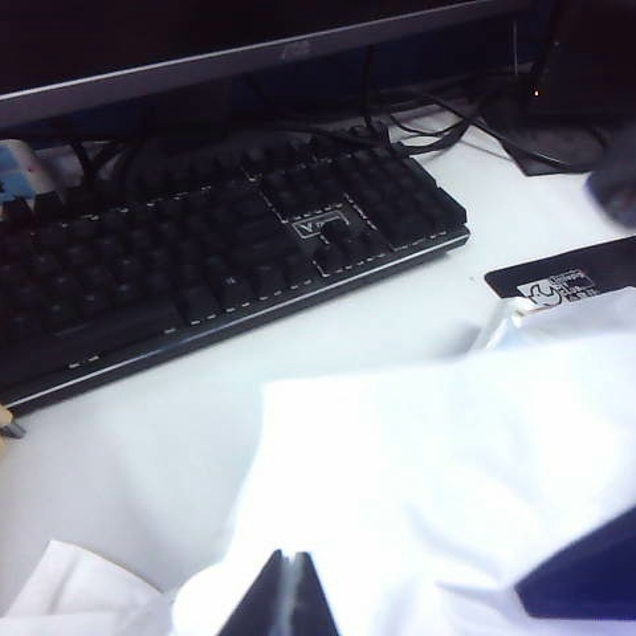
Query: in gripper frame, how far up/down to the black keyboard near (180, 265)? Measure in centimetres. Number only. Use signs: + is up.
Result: -7.4
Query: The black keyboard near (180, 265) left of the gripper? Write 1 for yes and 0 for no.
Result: 1
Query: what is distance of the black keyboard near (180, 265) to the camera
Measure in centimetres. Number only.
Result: 37.8
